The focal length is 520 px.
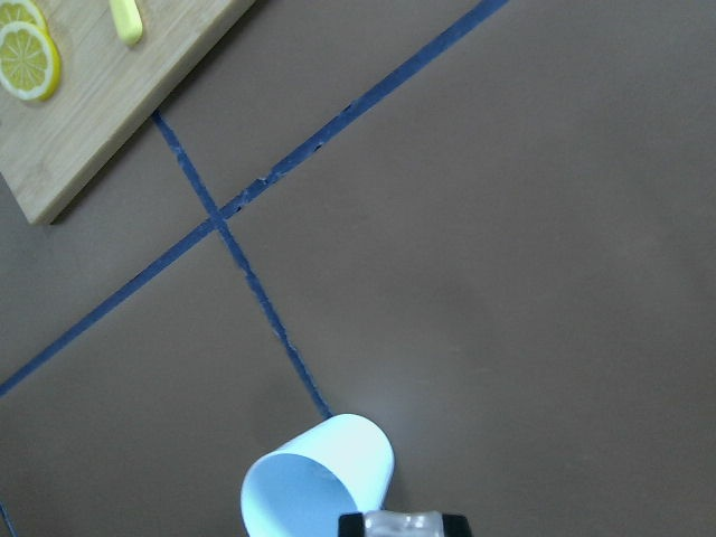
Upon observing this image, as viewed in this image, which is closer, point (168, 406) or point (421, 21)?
point (421, 21)

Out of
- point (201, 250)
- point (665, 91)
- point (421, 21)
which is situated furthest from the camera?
point (201, 250)

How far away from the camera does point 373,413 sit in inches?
13.98

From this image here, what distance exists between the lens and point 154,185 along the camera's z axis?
40.2 centimetres

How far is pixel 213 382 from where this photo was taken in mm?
404

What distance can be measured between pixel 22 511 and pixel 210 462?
0.254m

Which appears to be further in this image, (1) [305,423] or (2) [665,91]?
(1) [305,423]

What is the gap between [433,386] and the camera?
337 millimetres

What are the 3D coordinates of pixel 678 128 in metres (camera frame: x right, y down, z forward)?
(0.167, -0.073, 0.270)

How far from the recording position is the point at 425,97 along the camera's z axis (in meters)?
0.316

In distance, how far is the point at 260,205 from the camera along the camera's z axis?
36.9cm

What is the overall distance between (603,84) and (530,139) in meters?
0.046

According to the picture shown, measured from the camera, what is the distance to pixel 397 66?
1.051 feet

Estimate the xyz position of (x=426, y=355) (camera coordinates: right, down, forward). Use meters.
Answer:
(0.044, 0.057, 0.336)

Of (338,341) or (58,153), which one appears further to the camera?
(58,153)

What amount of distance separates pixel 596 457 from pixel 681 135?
0.186m

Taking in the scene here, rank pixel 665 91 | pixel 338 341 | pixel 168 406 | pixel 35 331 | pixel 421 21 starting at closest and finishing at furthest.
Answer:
pixel 665 91
pixel 421 21
pixel 338 341
pixel 168 406
pixel 35 331

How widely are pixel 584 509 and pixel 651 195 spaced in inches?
7.42

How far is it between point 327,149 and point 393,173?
0.162 ft

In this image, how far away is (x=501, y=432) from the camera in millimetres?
323

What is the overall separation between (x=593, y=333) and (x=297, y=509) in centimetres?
21.0

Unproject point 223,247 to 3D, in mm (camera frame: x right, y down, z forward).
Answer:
(-101, -14, 385)

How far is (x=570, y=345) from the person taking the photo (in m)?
0.302
